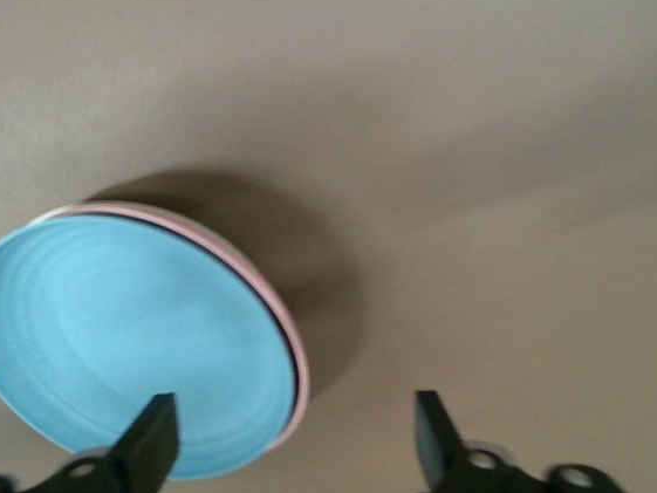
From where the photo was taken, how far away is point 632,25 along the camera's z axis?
0.21 meters

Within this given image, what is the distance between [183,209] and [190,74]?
0.08 meters

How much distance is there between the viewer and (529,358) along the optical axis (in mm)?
310

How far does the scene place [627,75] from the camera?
0.738 ft

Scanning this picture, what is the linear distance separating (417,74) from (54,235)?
0.735 feet

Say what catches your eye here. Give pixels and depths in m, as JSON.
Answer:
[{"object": "blue plate", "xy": [128, 341], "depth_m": 0.304}, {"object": "pale pink plate", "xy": [301, 376], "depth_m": 0.256}]

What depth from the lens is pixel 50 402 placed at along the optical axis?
310 millimetres

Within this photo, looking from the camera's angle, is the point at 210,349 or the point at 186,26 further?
the point at 210,349

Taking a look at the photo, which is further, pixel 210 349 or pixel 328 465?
pixel 328 465

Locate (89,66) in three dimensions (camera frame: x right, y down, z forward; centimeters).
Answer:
(-13.1, -9.9, 24.5)

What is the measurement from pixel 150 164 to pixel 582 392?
327 millimetres

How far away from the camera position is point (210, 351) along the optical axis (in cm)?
30.0

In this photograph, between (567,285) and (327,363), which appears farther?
(327,363)

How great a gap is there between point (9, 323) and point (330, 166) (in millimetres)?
225

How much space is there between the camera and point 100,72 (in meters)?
0.24

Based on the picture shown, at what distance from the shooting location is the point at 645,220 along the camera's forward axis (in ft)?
0.85

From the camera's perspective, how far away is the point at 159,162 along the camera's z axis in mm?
266

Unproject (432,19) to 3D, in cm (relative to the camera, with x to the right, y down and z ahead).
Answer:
(5.2, -11.3, 22.1)
